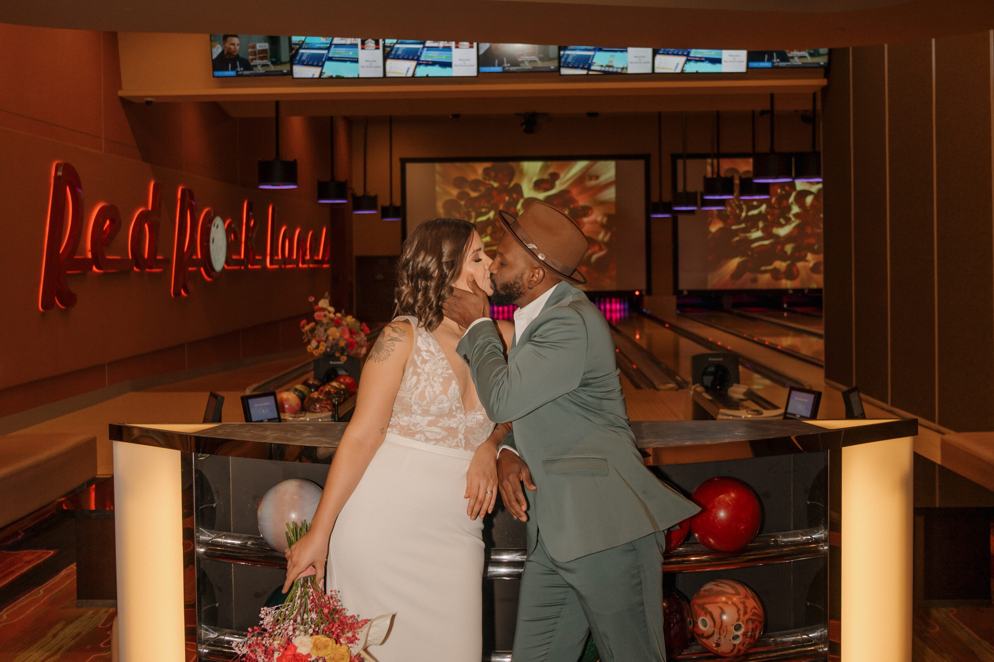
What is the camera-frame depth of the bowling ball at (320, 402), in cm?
435.5
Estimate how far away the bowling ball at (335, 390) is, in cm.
448.0
